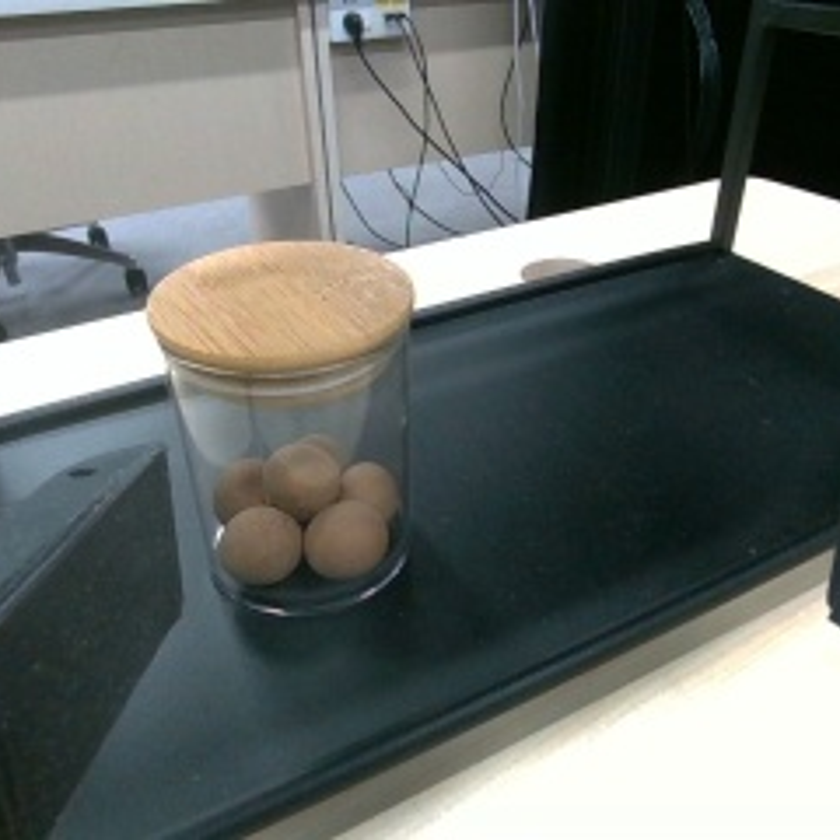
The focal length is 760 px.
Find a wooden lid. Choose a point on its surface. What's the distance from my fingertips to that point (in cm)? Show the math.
Where the fingertips would meet: at (508, 470), depth ≈ 11.4 cm
Wooden lid: at (278, 306), depth ≈ 18.8 cm
Ahead = object depth - fingertip depth = 18.8 - 11.4 = 7.4 cm
Right of the fingertips ≈ -5.1 cm
Down from the fingertips ≈ -3.6 cm
Total distance = sqrt(ahead^2 + right^2 + down^2) = sqrt(7.4^2 + (-5.1)^2 + (-3.6)^2) = 9.7 cm
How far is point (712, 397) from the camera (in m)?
0.311
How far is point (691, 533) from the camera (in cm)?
24.6
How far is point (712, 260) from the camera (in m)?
0.422
